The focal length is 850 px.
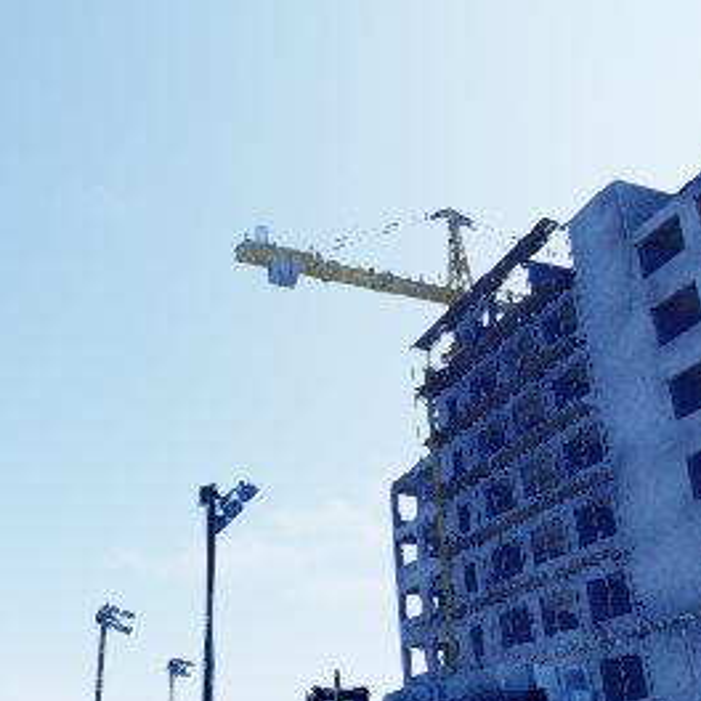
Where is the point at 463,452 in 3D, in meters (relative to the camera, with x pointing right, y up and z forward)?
(7.40, -7.31, 58.36)

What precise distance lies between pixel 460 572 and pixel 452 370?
538 inches

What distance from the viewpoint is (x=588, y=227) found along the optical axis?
167 ft

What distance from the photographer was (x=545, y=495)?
163 ft

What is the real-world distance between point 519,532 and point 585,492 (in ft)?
21.1

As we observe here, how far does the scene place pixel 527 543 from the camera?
165ft

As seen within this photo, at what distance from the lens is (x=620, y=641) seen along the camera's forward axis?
137 feet

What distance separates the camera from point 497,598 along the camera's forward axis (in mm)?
50639

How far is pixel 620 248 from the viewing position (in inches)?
1888

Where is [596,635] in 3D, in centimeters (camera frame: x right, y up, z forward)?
(1238, -1487, 4374)

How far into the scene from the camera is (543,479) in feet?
183

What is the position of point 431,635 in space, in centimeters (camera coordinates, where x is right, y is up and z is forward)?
(535, -1994, 5769)

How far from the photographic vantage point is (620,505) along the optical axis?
44.1 meters

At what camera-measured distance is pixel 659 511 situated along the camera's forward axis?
137 ft

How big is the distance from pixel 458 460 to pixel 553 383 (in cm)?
1037
